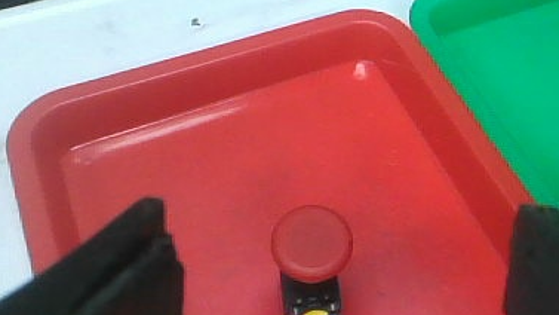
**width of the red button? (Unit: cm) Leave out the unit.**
4

